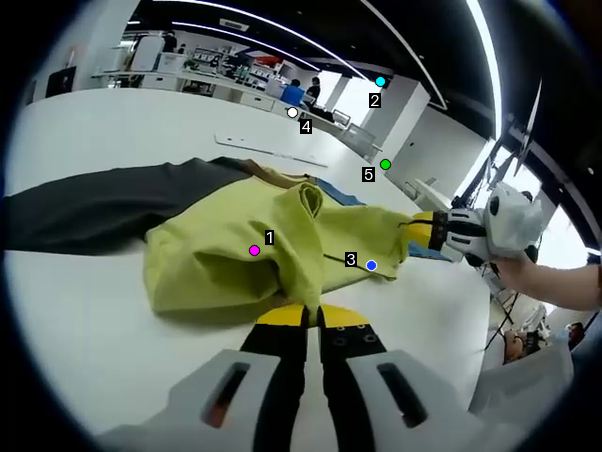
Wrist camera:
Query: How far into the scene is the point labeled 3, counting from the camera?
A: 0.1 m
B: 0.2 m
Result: B
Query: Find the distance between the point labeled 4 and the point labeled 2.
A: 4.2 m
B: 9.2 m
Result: A
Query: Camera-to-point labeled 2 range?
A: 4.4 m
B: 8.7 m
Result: A
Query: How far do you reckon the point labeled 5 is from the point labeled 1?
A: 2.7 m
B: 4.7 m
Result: B
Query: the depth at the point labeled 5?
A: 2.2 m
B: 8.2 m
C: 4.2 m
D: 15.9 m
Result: C
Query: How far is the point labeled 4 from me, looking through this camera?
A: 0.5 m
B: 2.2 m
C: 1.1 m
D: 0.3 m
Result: B
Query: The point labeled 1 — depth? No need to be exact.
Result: 0.1 m
